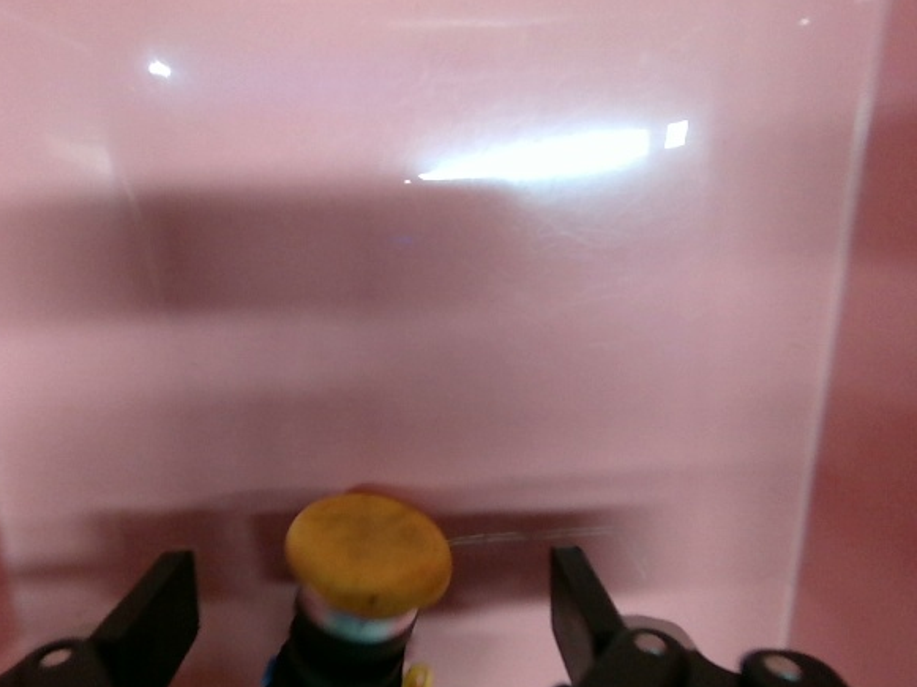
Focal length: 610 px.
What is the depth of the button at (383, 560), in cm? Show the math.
Actual span ≈ 4.2 cm
Endpoints: (289, 529), (448, 582)
Apparent span = √((448 − 289)² + (582 − 529)²) = 168 px
Depth = focal length × actual span ÷ apparent span = 610 × 4.2 ÷ 168 = 15.2 cm
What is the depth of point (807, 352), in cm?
14.9
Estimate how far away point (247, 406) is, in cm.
15.8
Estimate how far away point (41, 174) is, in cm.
14.5
